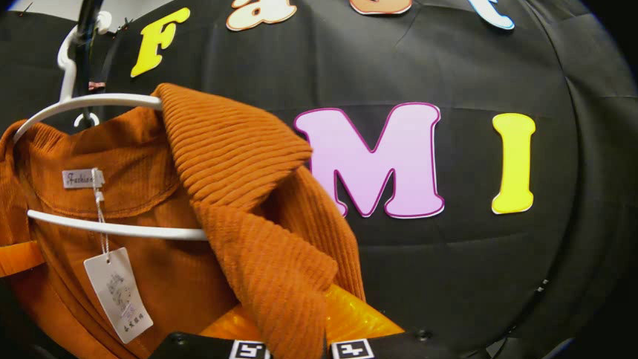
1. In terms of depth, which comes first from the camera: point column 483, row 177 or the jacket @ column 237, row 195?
It's the jacket @ column 237, row 195.
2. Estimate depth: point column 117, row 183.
About 11.2 centimetres from the camera.
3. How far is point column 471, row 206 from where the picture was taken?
50.1 centimetres from the camera.
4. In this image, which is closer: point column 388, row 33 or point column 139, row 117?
point column 139, row 117
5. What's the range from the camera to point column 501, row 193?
Estimated at 48.3 centimetres.
